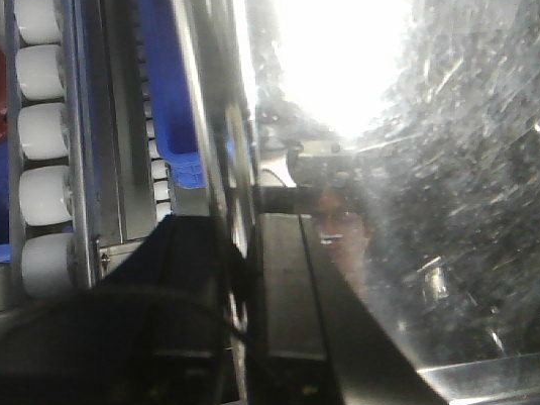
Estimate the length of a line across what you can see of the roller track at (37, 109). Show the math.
Physical size ≈ 3.1 cm
Edge pixels: (9, 110), (67, 109)
Size in the image = √((67 − 9)² + (110 − 109)²) = 58 px
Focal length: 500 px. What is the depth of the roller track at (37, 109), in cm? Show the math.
Distance = focal length × physical size ÷ size in the image = 500 × 3.1 ÷ 58 = 26.7 cm
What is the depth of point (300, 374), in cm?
7.1
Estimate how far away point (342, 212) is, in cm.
13.4
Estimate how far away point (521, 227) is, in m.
0.148
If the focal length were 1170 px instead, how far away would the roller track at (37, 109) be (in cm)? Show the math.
Distance = focal length × physical size ÷ size in the image = 1170 × 3.1 ÷ 58 = 62.5 cm
